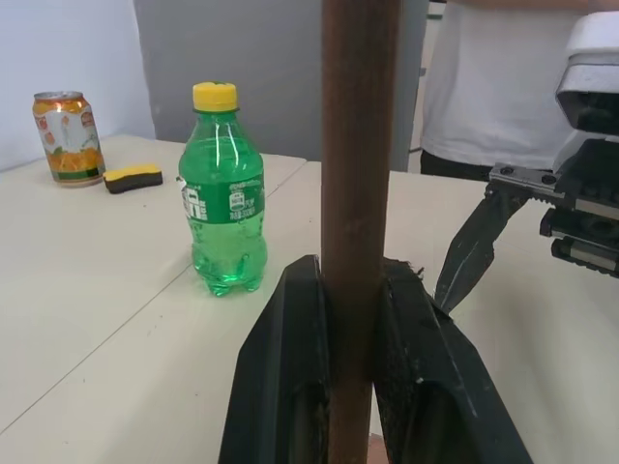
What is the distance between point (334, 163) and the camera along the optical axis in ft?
0.22

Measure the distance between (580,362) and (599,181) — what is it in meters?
0.16

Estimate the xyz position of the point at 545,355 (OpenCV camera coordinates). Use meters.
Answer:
(0.157, 0.080, 0.252)

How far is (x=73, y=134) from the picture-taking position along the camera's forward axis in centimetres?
47.5

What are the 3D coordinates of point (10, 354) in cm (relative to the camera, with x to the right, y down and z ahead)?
(-20.0, 7.9, 24.9)

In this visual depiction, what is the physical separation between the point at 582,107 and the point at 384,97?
0.371 feet

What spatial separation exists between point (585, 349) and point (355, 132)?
279mm

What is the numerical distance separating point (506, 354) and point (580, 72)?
0.19 meters

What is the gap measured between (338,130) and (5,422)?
25.6 centimetres

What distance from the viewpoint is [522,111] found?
0.65m

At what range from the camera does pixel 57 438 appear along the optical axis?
7.91 inches

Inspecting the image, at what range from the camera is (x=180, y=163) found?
0.26 m

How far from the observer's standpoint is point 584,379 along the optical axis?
23.5 centimetres

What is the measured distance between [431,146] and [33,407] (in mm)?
734

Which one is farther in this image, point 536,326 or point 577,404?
point 536,326

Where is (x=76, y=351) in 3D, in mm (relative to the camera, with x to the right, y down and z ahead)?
(-157, 78, 254)

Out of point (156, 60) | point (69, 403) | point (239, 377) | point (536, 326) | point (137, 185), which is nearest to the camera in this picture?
point (239, 377)

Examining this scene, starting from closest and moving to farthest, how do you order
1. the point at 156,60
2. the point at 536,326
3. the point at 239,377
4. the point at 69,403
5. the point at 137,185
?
the point at 239,377 < the point at 69,403 < the point at 536,326 < the point at 137,185 < the point at 156,60

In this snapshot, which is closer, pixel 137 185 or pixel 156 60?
pixel 137 185

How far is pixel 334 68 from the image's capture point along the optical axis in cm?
6.2

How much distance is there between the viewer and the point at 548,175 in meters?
0.16

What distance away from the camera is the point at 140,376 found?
23.6cm
